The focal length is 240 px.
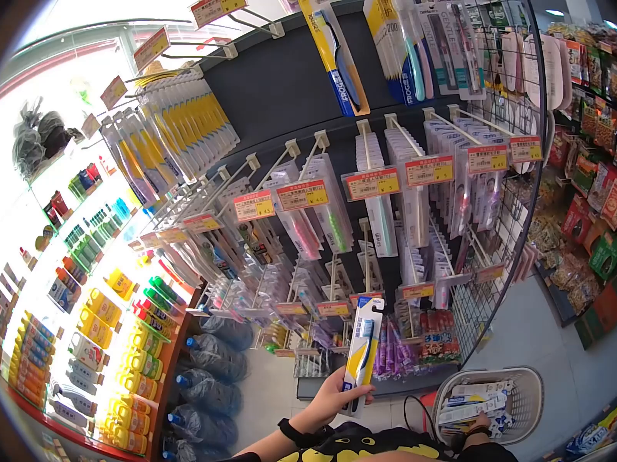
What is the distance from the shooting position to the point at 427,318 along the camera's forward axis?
3.242ft

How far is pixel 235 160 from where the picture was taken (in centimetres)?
62.3

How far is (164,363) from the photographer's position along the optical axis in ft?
3.56

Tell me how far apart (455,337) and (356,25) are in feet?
4.00

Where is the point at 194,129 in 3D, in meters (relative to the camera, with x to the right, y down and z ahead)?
(-0.251, -0.219, 0.437)

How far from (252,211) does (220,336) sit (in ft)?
4.41

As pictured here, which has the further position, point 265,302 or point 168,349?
point 168,349

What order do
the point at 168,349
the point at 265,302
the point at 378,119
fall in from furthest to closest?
1. the point at 168,349
2. the point at 265,302
3. the point at 378,119

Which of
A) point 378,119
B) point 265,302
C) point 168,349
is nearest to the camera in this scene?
point 378,119

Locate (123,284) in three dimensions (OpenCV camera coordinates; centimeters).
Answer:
(-106.9, 30.6, 102.8)

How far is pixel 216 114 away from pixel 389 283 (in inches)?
40.70

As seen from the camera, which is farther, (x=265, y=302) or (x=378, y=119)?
(x=265, y=302)

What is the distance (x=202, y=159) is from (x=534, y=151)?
2.021ft

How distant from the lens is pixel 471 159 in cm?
26.1

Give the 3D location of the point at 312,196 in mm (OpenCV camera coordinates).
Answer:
(6, -49, 338)

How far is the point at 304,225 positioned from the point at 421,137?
1.153 ft

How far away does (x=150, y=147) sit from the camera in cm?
43.5

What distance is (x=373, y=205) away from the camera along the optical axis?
443mm

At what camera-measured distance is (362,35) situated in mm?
385

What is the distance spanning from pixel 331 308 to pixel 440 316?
30.64 inches

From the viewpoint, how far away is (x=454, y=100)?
0.44 metres

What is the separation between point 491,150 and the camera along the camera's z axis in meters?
0.25
